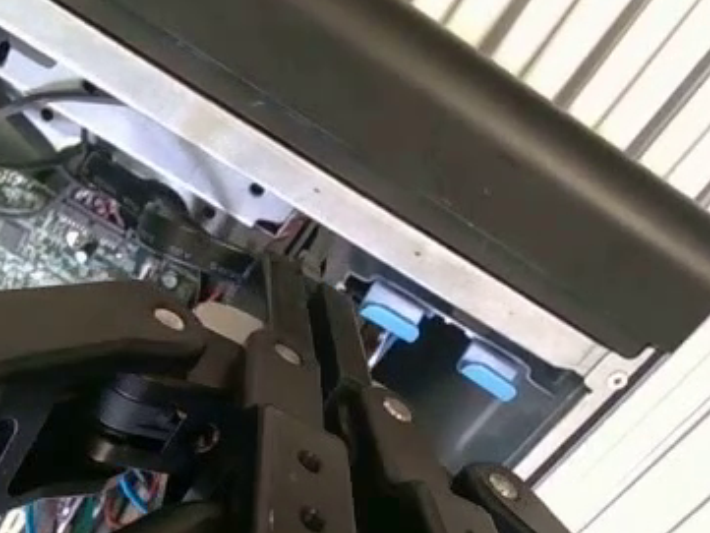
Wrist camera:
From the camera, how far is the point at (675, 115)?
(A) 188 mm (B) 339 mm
B
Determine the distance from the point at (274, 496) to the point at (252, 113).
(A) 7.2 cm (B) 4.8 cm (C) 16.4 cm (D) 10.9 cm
D
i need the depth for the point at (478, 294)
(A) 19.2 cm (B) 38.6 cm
A
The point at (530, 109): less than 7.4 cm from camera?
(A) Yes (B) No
B
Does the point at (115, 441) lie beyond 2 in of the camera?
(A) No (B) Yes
B
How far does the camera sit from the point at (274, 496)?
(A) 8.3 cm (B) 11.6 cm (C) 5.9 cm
A
